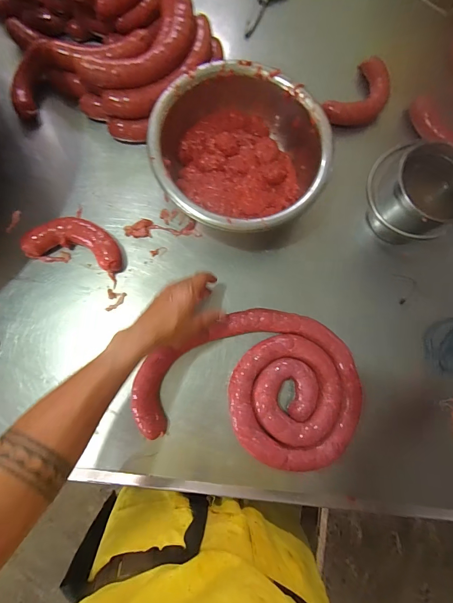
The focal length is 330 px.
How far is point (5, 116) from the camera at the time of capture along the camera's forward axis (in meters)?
0.643

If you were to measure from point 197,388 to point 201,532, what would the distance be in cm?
20.5

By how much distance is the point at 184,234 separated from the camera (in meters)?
0.605

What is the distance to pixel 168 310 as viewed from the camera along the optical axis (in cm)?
43.5

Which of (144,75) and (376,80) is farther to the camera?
(376,80)

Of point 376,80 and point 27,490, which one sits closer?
point 27,490

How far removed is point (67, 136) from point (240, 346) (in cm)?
55.4

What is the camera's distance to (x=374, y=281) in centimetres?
65.0

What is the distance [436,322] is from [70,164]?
789mm

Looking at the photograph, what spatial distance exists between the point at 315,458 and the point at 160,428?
0.247 metres

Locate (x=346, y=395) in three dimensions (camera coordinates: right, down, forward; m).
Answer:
(0.198, 0.156, 0.552)

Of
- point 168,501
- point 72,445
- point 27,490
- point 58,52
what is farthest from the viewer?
point 58,52

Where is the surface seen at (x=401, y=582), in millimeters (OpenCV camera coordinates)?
(682, 1096, 1302)

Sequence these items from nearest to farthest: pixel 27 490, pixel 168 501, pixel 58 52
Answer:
1. pixel 27 490
2. pixel 168 501
3. pixel 58 52

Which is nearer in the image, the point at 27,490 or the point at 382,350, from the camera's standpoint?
the point at 27,490

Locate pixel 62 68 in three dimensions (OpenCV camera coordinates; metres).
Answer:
(-0.287, -0.408, 0.586)

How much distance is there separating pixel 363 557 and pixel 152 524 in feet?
3.982

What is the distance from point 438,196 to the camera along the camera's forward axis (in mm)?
595

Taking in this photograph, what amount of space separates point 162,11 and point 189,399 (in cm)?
68.7

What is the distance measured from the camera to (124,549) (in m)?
0.408

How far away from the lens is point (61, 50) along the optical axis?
22.38 inches

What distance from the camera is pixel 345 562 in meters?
1.243

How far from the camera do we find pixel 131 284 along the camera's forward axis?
0.582 m
